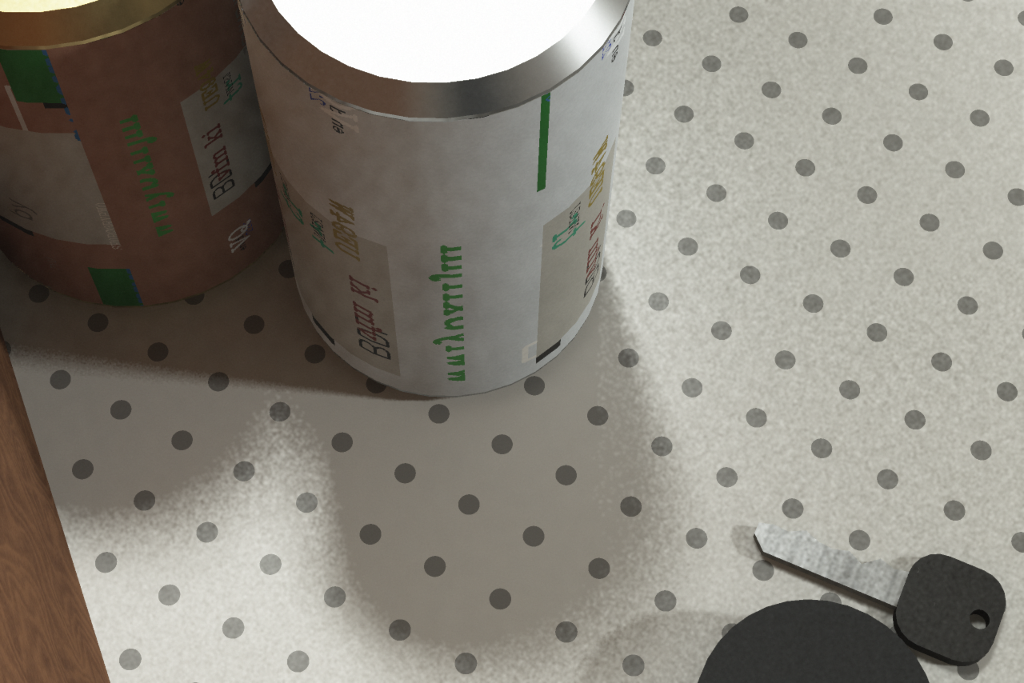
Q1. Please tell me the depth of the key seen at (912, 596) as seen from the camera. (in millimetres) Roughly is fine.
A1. roughly 393 mm

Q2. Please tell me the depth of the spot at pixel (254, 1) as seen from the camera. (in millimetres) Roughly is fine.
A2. roughly 310 mm

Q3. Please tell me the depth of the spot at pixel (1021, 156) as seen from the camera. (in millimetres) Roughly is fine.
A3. roughly 438 mm

